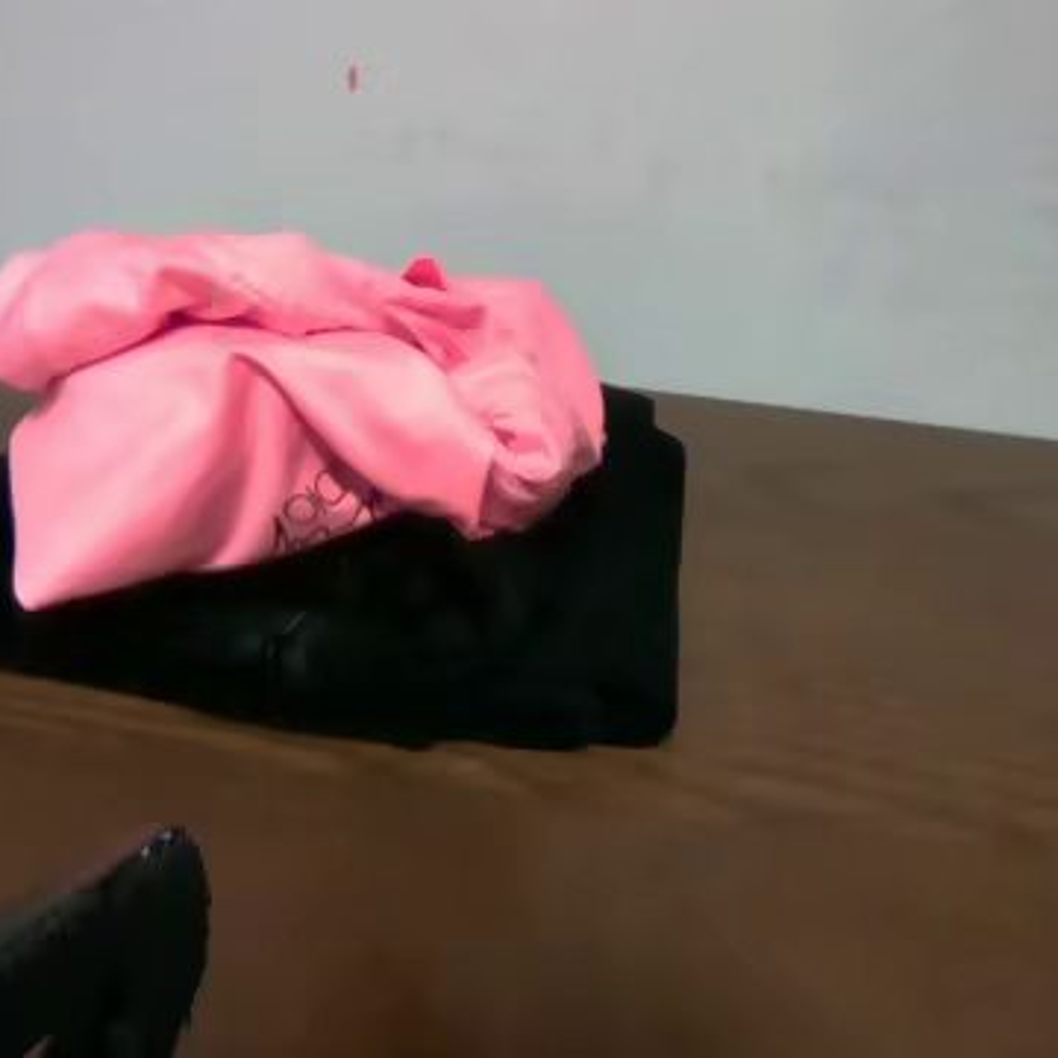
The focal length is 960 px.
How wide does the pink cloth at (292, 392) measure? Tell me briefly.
Probably around 9.4 cm.

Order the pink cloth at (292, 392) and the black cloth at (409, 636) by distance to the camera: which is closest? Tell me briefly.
That would be the pink cloth.

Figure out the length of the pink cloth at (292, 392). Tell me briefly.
Roughly 21.3 cm at its longest.

